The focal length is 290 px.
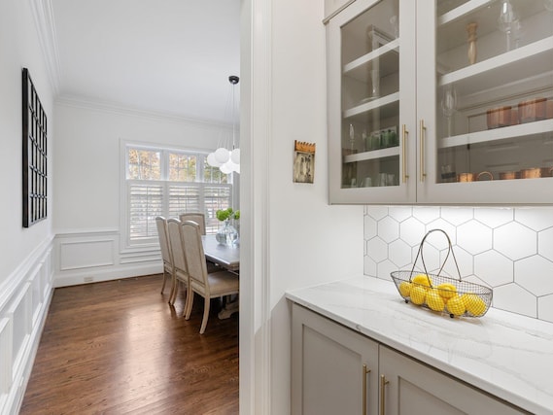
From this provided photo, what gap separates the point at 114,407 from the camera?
1.72 metres

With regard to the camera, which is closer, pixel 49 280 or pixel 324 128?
pixel 324 128

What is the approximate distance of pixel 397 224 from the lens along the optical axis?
1.48m

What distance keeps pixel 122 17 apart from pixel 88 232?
3.11 metres

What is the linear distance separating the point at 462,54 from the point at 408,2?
0.98 ft

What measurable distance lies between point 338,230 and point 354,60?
83 cm

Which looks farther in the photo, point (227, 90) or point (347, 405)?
point (227, 90)

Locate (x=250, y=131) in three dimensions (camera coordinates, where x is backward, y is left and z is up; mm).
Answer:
(-1248, 113, 330)

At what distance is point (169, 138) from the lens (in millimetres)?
4924

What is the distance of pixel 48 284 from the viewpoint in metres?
3.25

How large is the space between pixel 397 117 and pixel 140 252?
458 centimetres

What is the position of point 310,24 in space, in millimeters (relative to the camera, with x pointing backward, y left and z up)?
(-1405, -168, 896)

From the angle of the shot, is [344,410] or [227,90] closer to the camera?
[344,410]

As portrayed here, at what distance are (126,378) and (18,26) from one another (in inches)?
93.5

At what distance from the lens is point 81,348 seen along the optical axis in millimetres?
2408

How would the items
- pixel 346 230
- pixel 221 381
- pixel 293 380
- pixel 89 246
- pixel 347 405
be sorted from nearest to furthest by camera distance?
pixel 347 405 → pixel 293 380 → pixel 346 230 → pixel 221 381 → pixel 89 246

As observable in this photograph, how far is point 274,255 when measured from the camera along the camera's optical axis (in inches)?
50.9

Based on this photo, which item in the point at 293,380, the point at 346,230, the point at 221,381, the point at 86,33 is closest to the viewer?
the point at 293,380

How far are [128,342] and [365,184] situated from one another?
2428 millimetres

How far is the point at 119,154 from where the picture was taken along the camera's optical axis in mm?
4494

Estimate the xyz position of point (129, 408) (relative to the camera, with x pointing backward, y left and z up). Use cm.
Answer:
(-171, 87, -120)

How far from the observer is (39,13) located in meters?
2.22

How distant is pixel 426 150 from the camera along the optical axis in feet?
3.44
